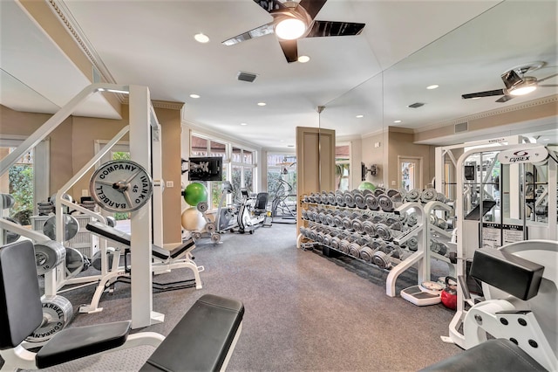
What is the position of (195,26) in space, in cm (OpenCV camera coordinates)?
(-85, -162, 228)

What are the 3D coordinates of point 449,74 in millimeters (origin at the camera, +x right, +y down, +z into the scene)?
(2296, -1497, 3006)

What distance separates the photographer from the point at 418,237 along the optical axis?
105 inches

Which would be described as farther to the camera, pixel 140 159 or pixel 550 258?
pixel 140 159

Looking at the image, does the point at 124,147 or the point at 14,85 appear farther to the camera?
the point at 124,147

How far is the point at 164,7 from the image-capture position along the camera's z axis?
2014 mm

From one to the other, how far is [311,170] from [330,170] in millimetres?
406

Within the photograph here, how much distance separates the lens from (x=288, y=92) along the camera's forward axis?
12.9 feet

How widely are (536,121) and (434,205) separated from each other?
128 cm

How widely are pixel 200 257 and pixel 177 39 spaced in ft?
10.7

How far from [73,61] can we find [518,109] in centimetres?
474

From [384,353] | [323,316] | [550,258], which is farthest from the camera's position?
[323,316]

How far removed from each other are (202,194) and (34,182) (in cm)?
258

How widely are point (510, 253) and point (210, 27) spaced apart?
2.98 meters

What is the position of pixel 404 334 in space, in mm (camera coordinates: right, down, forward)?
(1047, 1244, 1867)

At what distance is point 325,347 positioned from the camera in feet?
5.64

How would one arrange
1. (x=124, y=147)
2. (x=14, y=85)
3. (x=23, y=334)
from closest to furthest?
(x=23, y=334) < (x=14, y=85) < (x=124, y=147)

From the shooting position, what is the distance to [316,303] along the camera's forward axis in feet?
7.77

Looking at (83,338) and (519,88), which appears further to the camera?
(519,88)

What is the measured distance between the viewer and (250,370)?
1509 millimetres

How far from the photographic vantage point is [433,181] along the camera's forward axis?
3.18 meters

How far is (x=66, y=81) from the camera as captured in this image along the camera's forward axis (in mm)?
2631

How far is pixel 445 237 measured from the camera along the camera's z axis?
9.30ft
